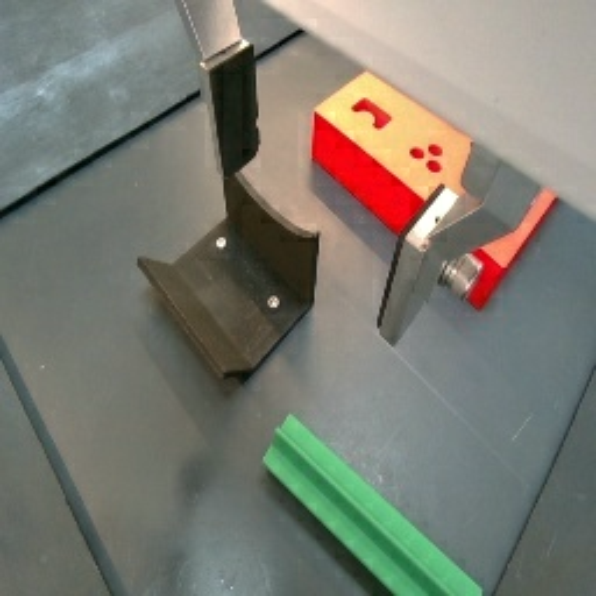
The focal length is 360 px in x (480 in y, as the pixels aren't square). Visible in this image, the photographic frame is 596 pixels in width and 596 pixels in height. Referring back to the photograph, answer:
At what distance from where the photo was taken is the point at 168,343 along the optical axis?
323 mm

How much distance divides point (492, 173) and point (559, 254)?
14.69 inches

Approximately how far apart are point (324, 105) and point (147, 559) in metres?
0.360

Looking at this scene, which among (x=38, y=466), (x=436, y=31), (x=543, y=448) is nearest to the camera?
(x=436, y=31)

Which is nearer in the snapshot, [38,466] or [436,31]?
[436,31]

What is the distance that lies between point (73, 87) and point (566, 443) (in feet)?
1.808

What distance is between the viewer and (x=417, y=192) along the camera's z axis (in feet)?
1.124

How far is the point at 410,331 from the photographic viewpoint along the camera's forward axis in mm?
333

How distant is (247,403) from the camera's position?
30.0 centimetres

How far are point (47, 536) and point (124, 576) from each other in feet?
0.173

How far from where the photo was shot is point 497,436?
0.955 feet

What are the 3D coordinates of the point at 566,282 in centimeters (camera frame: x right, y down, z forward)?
(27.7, -1.1, 36.2)

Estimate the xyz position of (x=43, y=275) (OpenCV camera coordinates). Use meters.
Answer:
(-0.243, -0.016, 0.353)

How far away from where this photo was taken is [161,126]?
45.9 cm

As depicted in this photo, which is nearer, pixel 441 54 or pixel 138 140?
pixel 441 54

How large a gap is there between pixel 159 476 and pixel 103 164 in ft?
0.966

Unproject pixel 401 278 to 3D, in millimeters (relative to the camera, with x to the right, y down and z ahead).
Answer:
(35, -5, 114)

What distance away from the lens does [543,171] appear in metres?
0.063

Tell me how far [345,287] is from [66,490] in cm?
26.3

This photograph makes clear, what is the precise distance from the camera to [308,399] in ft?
0.992

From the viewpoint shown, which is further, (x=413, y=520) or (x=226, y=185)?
(x=226, y=185)

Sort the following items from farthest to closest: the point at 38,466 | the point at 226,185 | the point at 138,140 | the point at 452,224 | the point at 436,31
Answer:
the point at 138,140
the point at 226,185
the point at 38,466
the point at 452,224
the point at 436,31

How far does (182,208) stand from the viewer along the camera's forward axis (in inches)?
15.60
